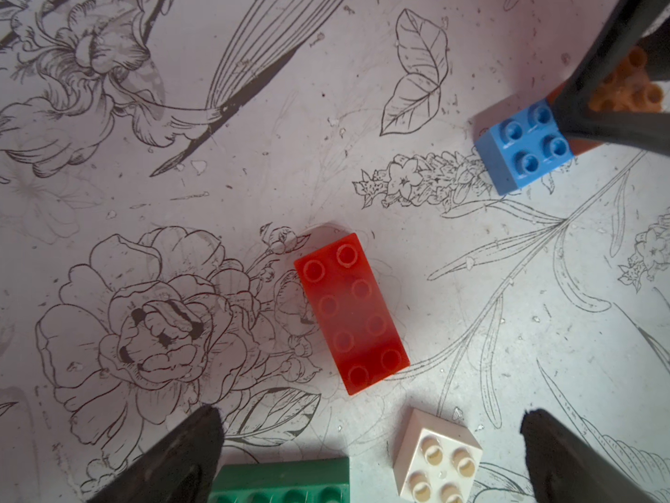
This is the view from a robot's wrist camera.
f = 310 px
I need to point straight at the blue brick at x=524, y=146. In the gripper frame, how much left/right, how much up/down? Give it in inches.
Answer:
2.9 inches to the right, 2.4 inches up
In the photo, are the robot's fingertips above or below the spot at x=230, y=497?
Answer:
above
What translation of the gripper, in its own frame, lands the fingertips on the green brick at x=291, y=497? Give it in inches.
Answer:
1.5 inches to the left, 2.7 inches down, 0.6 inches forward
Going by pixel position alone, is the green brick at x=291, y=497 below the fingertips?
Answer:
yes
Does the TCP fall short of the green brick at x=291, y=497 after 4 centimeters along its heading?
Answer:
no
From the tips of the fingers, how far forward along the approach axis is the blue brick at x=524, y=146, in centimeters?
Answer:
9.4 centimeters
